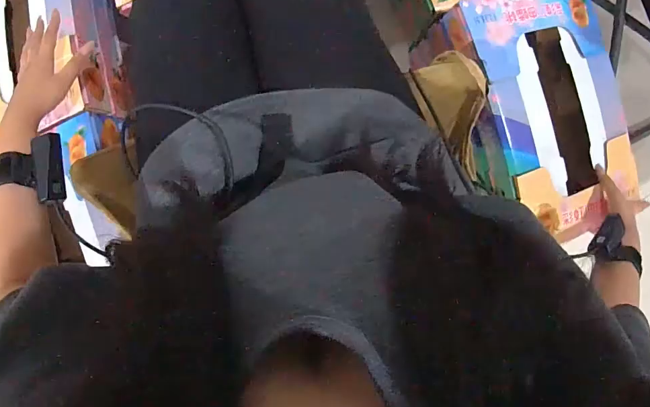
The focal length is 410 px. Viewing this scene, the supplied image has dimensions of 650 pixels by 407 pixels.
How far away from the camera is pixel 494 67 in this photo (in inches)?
20.86

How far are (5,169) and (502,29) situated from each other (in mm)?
658

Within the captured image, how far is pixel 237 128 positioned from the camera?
412 millimetres

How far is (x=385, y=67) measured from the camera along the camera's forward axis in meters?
0.467

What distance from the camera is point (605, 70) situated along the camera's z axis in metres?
0.530

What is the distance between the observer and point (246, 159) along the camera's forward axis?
0.430m

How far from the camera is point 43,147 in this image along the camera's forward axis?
0.339 m

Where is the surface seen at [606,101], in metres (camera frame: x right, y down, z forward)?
(0.457, -0.154, 0.538)

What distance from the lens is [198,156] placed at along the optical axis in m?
0.413

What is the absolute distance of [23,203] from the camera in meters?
0.328

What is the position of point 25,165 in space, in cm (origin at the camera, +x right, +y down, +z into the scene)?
(-30.9, -3.3, 34.2)

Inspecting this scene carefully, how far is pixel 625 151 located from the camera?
55.2 centimetres

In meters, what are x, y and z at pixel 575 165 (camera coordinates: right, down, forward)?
(0.395, -0.053, 0.562)
